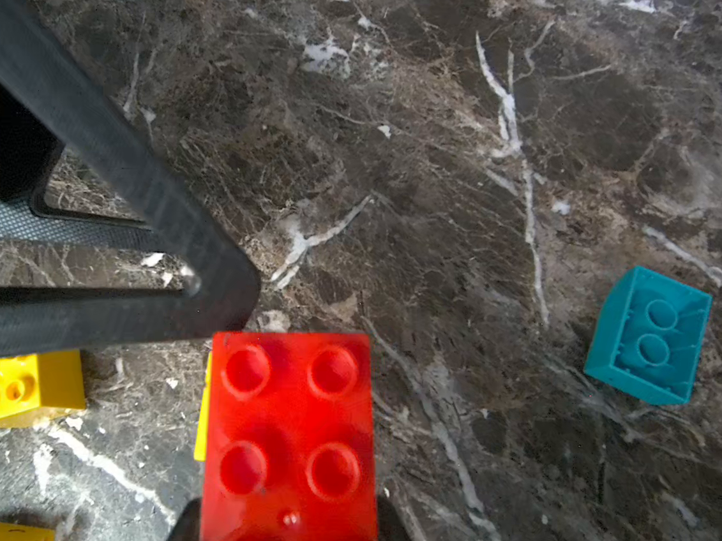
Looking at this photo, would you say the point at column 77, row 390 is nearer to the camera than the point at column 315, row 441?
No
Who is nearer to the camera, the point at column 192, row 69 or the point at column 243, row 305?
The point at column 243, row 305
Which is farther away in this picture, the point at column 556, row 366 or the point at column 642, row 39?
The point at column 642, row 39
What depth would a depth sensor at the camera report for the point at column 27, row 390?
155 mm
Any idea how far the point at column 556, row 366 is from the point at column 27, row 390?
240 mm
